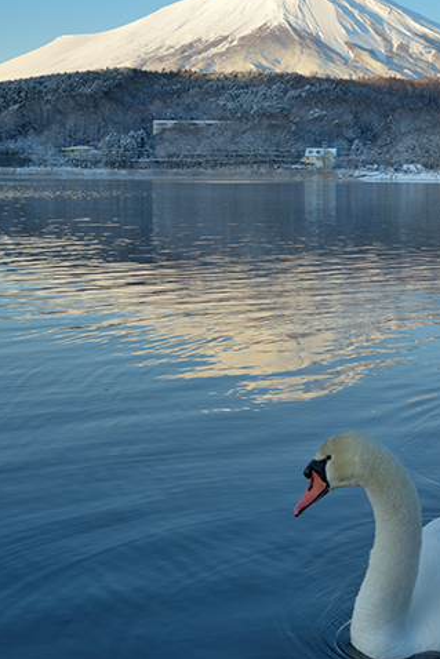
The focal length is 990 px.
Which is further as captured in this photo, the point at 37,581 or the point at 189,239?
the point at 189,239

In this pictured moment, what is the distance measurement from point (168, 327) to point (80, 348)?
2.07 m

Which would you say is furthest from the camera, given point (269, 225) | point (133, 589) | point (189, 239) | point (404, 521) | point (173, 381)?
point (269, 225)

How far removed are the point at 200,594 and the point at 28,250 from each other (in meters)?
24.6

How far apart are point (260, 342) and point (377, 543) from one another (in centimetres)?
967

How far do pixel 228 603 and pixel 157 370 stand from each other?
698cm

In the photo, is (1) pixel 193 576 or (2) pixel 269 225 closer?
(1) pixel 193 576

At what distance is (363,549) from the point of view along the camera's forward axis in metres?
7.16

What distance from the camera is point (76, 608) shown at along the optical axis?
20.7ft

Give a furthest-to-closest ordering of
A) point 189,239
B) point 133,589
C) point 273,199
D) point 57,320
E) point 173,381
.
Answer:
point 273,199, point 189,239, point 57,320, point 173,381, point 133,589

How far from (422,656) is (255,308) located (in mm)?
12813

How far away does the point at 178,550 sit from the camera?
23.5 ft

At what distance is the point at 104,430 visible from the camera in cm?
1034

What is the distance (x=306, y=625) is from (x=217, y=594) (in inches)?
27.5

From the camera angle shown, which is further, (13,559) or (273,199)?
(273,199)

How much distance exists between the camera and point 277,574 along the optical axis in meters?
6.79

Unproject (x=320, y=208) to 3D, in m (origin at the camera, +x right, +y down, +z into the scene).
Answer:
(5.49, -6.59, 53.82)

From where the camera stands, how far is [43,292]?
20.6 m

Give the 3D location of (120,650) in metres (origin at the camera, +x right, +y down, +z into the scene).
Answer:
(-0.55, 1.78, 5.77)

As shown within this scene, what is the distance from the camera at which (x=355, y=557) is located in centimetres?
703

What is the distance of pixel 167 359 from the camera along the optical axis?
1387cm

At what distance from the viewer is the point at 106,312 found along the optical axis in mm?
18087

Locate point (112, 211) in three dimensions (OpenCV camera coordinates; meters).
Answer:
(-5.69, -6.26, 52.80)
